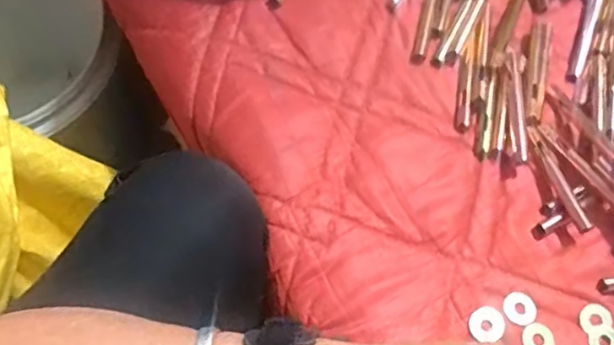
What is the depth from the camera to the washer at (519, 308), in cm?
40.2
